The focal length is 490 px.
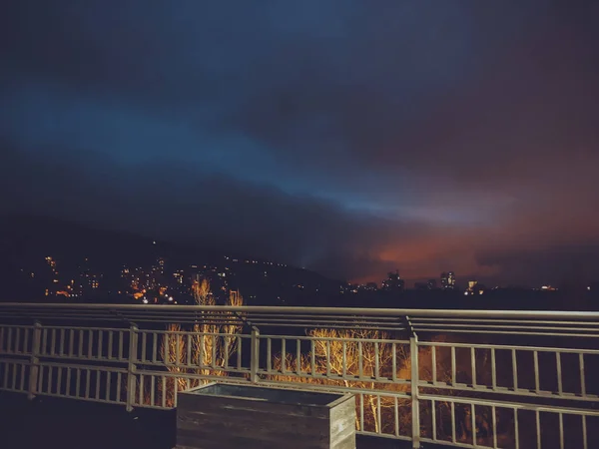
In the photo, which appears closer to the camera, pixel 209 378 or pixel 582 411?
pixel 582 411

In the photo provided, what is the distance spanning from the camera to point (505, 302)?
2938 inches

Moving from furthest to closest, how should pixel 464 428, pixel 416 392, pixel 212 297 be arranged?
1. pixel 212 297
2. pixel 464 428
3. pixel 416 392

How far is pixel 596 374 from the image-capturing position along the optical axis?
2058 inches

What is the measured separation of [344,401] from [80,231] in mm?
50903

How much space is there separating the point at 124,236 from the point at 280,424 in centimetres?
5570

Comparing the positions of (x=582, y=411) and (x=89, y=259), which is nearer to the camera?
(x=582, y=411)

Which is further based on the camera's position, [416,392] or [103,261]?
[103,261]

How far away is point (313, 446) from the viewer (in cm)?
346

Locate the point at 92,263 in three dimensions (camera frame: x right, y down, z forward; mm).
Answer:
(-19465, 3705, 45812)

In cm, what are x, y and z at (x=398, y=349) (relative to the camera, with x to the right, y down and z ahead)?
(769, 970, 3775)

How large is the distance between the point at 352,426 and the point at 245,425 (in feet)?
2.70

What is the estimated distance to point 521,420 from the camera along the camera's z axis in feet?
143

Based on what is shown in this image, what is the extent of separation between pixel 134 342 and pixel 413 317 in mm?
3279

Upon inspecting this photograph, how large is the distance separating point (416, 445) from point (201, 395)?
74.2 inches

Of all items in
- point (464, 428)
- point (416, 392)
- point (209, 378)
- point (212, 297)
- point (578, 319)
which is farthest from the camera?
point (212, 297)

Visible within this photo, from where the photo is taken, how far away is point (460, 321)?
399cm

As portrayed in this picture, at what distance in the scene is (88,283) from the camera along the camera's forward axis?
44.2m

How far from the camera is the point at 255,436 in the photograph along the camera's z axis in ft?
12.0

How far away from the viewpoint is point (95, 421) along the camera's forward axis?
541cm

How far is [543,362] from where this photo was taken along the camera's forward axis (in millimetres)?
46938

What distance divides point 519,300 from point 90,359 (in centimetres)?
7950

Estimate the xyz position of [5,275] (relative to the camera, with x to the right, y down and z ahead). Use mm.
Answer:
(-19090, 3338, 31656)
